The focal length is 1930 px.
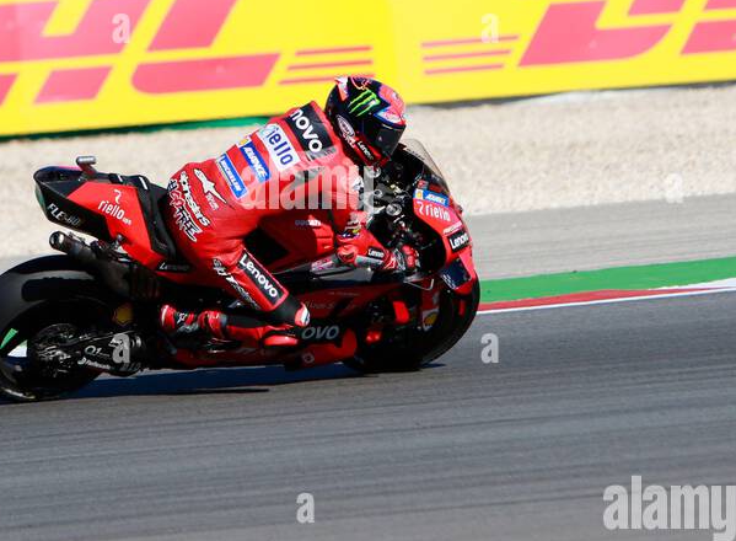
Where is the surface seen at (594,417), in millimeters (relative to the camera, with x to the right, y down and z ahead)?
(951, 618, 8152)

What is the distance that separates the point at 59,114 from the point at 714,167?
207 inches

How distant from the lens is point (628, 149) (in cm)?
1490

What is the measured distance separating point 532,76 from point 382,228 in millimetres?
7817

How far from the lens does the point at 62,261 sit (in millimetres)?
8571

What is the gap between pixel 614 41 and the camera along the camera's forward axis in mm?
16380

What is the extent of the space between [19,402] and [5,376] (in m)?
0.18

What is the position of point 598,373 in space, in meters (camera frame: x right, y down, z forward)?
(1.07, 0.47, 8.94)

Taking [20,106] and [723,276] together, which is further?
[20,106]

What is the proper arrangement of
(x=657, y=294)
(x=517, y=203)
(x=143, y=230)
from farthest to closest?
1. (x=517, y=203)
2. (x=657, y=294)
3. (x=143, y=230)

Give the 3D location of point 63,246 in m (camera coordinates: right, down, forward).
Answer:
(-1.34, -0.11, 8.45)

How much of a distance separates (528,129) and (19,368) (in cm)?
761

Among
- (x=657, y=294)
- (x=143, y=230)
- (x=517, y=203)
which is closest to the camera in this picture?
(x=143, y=230)

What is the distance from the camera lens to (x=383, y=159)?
8.53 meters

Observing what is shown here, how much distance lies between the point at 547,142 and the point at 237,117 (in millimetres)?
2557

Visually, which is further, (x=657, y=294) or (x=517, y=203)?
(x=517, y=203)

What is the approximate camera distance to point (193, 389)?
919 cm

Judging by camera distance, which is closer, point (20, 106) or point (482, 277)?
point (482, 277)

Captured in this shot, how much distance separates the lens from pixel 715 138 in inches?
594

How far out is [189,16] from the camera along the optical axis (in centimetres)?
1573

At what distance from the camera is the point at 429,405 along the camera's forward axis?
8505mm

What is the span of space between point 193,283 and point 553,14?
8240mm

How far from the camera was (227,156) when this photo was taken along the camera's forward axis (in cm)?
857
